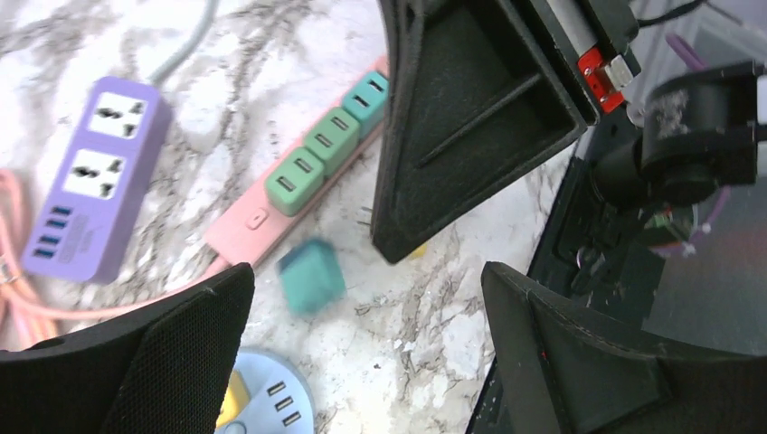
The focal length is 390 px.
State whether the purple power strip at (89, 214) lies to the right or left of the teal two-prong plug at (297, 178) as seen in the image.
left

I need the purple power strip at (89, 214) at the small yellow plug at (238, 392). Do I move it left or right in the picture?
right

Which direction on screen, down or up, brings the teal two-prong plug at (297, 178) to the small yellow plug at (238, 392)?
down

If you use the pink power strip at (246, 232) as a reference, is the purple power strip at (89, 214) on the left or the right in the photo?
left

